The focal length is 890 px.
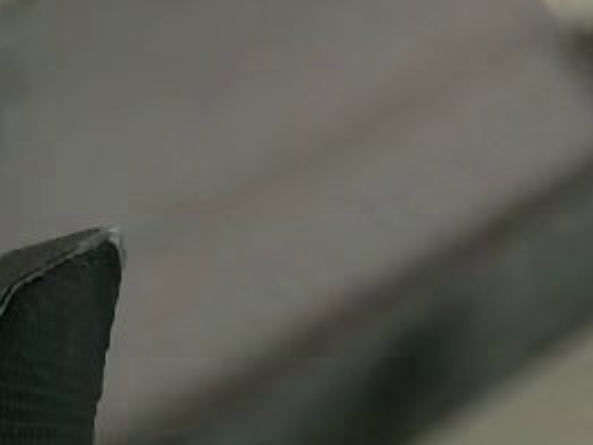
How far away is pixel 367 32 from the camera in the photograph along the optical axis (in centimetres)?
21.0

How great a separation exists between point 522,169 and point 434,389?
0.219 ft

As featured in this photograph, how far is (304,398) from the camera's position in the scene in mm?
135

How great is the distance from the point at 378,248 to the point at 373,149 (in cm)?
2.5

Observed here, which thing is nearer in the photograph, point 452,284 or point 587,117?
point 452,284

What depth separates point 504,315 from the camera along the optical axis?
0.487 ft

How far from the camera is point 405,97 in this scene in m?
0.202

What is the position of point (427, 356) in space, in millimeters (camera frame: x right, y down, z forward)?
(21, 21, 143)

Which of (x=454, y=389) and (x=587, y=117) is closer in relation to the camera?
(x=454, y=389)

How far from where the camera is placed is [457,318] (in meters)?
0.144

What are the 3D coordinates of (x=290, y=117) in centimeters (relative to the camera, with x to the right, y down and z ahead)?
(-0.1, -2.3, 19.9)

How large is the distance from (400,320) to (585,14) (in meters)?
0.110

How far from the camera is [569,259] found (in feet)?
0.502

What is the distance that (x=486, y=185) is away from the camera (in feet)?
0.622

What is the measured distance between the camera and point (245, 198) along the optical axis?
0.189 metres

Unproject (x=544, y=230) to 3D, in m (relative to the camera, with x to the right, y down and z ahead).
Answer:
(0.042, 0.001, 0.149)

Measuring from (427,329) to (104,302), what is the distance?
0.194ft

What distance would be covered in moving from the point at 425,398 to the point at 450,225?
0.051 meters

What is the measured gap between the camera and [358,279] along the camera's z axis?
0.587ft

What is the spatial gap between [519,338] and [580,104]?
0.236 ft
